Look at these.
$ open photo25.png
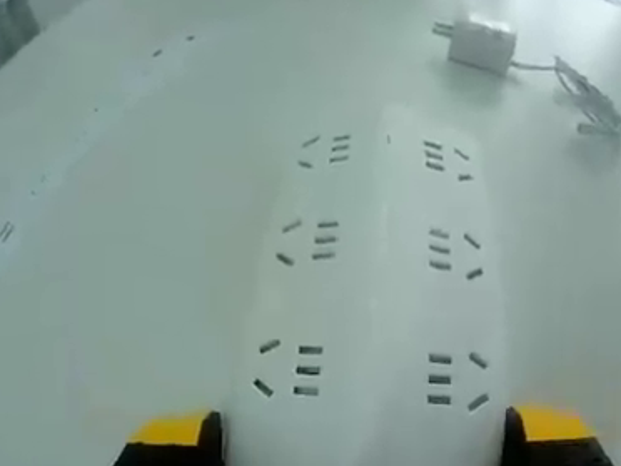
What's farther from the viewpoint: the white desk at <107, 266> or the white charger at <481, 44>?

white charger

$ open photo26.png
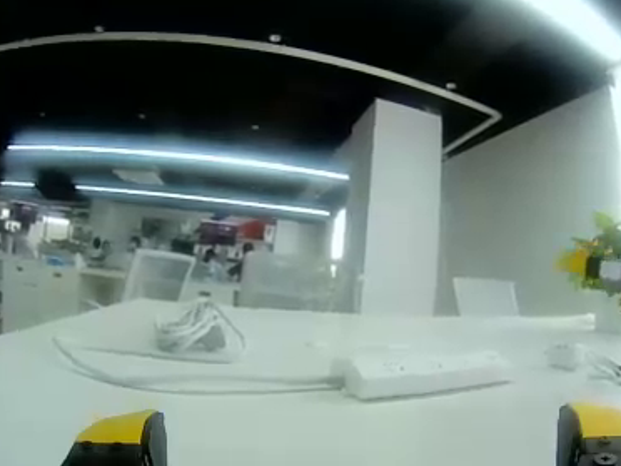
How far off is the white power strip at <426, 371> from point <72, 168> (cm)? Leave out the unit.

550.6

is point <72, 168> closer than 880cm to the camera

Yes

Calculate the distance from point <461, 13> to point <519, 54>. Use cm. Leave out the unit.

56.2

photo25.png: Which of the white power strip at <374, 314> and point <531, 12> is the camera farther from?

point <531, 12>

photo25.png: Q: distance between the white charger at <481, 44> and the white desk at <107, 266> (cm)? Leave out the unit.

27.5

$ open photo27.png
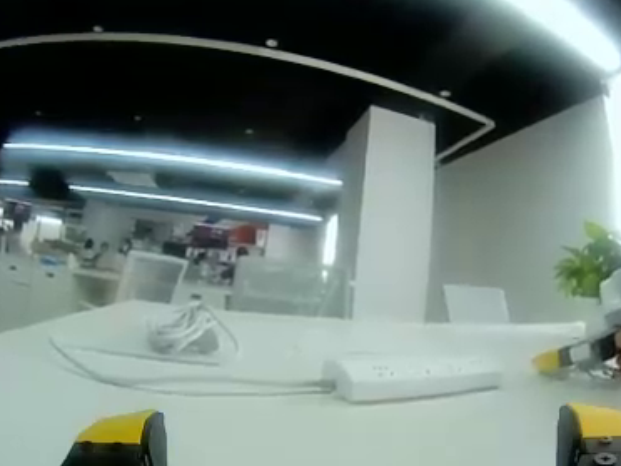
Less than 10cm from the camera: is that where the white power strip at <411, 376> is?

No

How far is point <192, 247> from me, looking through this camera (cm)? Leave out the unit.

462.2

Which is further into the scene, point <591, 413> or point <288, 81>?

point <288, 81>

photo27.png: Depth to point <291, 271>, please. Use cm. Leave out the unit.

135.7

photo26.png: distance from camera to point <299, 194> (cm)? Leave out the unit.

509.6

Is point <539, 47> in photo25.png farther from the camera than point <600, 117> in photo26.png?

No

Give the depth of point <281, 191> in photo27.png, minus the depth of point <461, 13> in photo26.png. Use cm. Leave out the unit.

324.4

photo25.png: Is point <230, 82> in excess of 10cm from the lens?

Yes

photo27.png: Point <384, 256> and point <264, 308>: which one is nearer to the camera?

point <264, 308>

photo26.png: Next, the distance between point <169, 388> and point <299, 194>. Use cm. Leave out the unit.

488.2

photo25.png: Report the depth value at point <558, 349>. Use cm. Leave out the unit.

11.8

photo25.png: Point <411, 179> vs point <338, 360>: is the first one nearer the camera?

No

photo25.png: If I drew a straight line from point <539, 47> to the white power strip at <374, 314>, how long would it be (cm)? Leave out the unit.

31.6

